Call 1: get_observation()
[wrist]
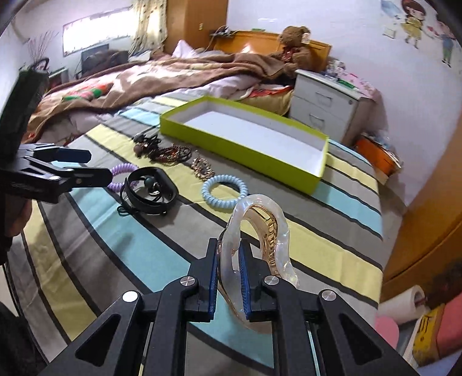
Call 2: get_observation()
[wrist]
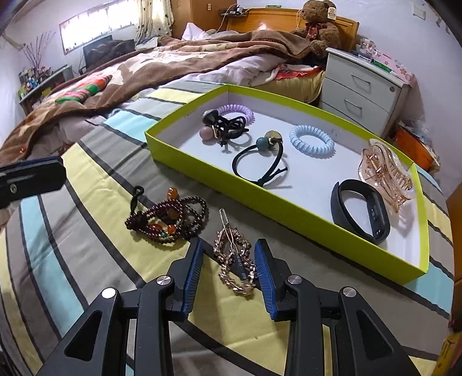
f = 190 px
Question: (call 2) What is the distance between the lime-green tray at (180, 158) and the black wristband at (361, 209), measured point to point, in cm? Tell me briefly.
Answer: ~17.0 cm

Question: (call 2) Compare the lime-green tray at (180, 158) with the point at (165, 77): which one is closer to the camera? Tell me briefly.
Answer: The lime-green tray at (180, 158), it seems.

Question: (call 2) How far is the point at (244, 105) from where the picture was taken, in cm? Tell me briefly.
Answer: 24.6 cm.

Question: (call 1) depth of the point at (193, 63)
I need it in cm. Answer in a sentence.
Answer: The camera is 120.4 cm from the point at (193, 63).

